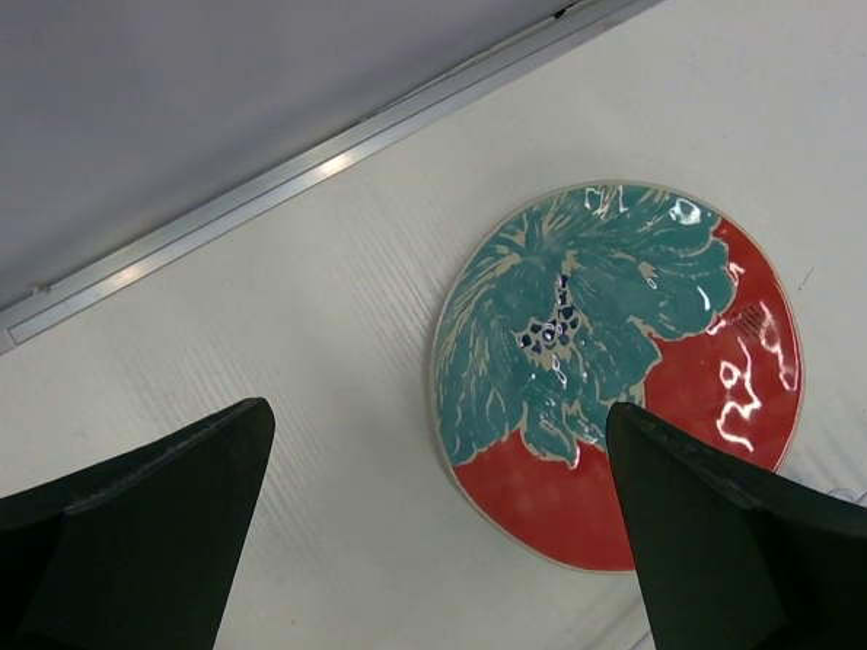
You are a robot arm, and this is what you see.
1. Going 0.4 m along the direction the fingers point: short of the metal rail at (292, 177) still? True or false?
false
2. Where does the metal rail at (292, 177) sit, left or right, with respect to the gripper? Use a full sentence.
In this image, the metal rail at (292, 177) sits on the gripper's left.
